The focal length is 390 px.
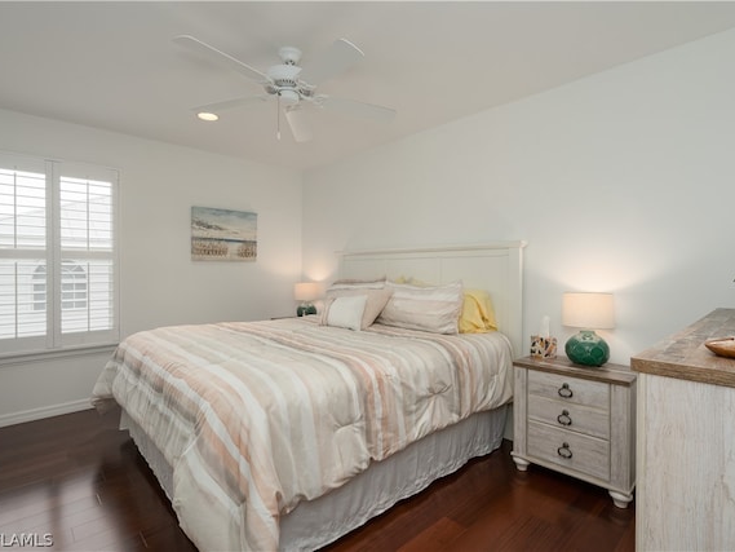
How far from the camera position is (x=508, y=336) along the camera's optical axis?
2820mm

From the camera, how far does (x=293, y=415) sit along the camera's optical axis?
1.53 m

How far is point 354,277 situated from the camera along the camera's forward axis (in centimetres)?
416

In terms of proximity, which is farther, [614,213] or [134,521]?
[614,213]

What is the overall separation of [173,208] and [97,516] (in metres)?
2.82

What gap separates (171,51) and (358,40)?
1.09 meters

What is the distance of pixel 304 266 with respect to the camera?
4.99 meters

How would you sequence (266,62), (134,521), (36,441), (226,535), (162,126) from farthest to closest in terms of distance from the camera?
(162,126)
(36,441)
(266,62)
(134,521)
(226,535)

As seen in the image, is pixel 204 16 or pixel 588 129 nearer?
pixel 204 16

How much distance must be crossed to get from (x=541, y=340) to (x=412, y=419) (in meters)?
1.06

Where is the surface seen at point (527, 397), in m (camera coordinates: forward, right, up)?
(2.38, 0.99, -0.75)

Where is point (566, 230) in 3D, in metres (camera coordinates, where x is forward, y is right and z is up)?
(2.62, 1.35, 0.31)

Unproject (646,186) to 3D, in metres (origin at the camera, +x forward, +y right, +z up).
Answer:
(2.27, 1.65, 0.53)

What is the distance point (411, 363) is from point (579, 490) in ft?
4.03

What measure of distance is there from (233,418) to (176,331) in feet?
5.30

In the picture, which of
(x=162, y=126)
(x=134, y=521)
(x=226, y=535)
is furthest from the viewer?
(x=162, y=126)

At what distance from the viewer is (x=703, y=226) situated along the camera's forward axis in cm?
208

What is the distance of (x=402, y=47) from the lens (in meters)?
2.18

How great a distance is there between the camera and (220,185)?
4.29 meters

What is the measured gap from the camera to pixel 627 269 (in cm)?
234

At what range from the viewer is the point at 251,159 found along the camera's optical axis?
4.48m

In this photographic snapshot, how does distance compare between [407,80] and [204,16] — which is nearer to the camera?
[204,16]

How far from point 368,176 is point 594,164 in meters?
2.19
